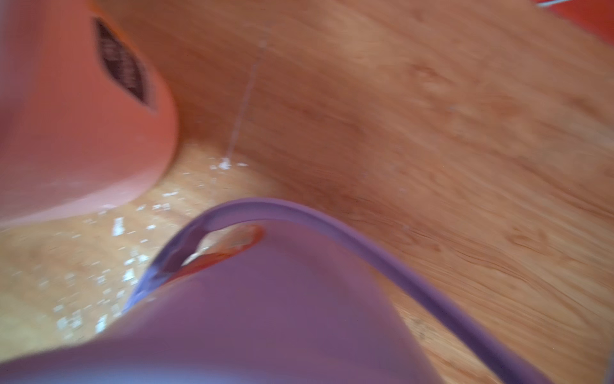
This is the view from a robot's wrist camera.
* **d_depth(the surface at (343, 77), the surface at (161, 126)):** 5.7 centimetres
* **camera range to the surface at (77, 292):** 24.7 centimetres
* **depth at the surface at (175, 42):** 26.5 centimetres
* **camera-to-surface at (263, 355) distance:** 6.3 centimetres
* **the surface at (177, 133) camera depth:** 25.6 centimetres
